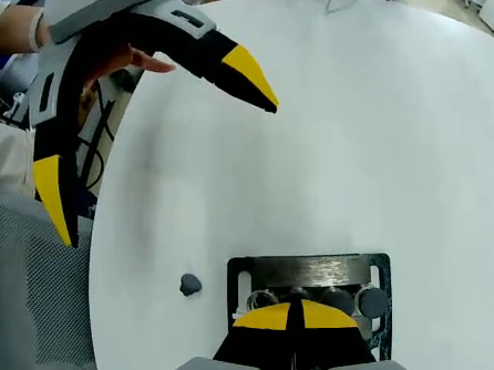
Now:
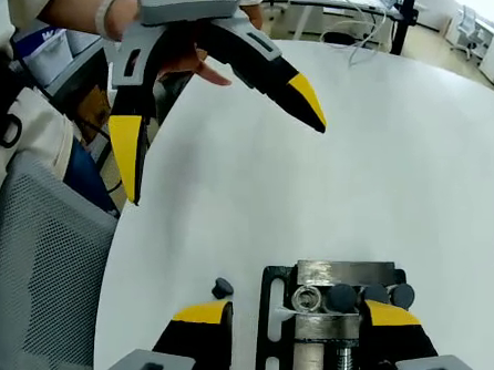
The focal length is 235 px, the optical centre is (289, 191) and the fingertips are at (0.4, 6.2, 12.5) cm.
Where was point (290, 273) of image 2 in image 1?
[253, 268]
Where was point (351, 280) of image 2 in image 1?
[319, 280]
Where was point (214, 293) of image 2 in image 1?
[182, 290]
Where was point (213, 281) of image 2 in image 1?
[180, 279]
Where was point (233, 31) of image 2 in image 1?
[154, 14]
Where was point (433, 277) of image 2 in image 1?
[429, 263]
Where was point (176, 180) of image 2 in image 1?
[141, 176]
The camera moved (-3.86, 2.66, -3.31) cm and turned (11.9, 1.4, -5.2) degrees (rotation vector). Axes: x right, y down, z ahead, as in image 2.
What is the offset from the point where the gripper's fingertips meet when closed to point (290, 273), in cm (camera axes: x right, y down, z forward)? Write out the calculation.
Same point in image 1: (253, 268)
Lens distortion: small
With the camera's turn undone = (253, 268) rotated by (-11.9, -1.4, 5.2) degrees = (233, 323)
Parallax in x = 233 - 290 = -57 px
Pixels from centre = 233 - 289 = -56 px
Depth = (focal length * move right - pixels from centre * move ahead) / parallax = (235 * (-3.86) - (-56) * (-3.31)) / (-57) = (-907.1 - 185.36) / (-57) = -1092.46 / (-57) = 19.2 cm
Right of the camera ≈ 0.1 cm
Down from the camera ≈ 6.9 cm
Offset = (right, down, depth) - fingertips = (0.1, 6.9, 19.2) - (0.4, 6.2, 12.5) = (-0.3, 0.7, 6.7) cm
Would closing now pinch that exact spot? no
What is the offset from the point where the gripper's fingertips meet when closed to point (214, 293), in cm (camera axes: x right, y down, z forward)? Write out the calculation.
Same point in image 1: (182, 290)
Lens distortion: too large to triangulate
Depth by eye ≈ 18.6 cm
Right of the camera ≈ -6.6 cm
Down from the camera ≈ 9.0 cm
Offset = (right, down, depth) - fingertips = (-6.6, 9.0, 18.6) - (0.4, 6.2, 12.5) = (-7.0, 2.8, 6.1) cm
Would closing now pinch that exact spot? no
